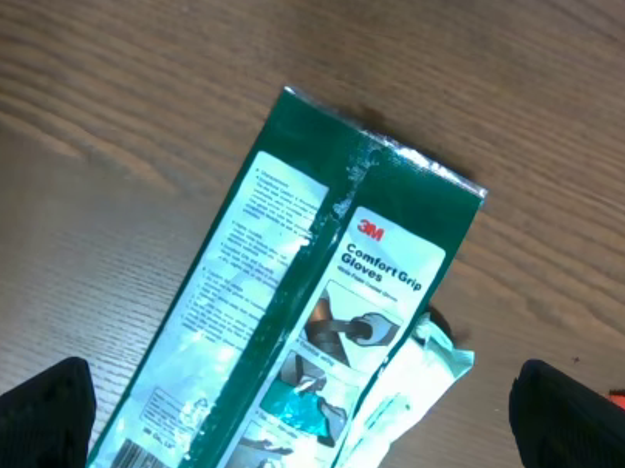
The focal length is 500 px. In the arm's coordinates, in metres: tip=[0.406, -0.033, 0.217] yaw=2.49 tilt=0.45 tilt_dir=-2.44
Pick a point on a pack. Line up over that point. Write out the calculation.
Pack: pixel (296, 272)
Where the gripper would land: (261, 259)
Error right in the picture ~ 0.020 m
Error up in the picture ~ -0.007 m
Picture right, in the arm's axes = (cos(yaw), sin(yaw)) = (cos(2.49), sin(2.49)) = (-0.795, 0.606)
Picture up, in the arm's axes = (-sin(yaw), cos(yaw)) = (-0.606, -0.795)
Move = error right * picture right + error up * picture up = 0.020 * (-0.795, 0.606) + (-0.007) * (-0.606, -0.795) = (-0.012, 0.018) m
Goal = tip + move = (0.406, -0.033) + (-0.012, 0.018) = (0.394, -0.015) m
Distance to move = sqrt((-0.012)**2 + 0.018**2) = 0.022 m
Already lined up (within 0.02 m)? 0.022 >= 0.02, so no
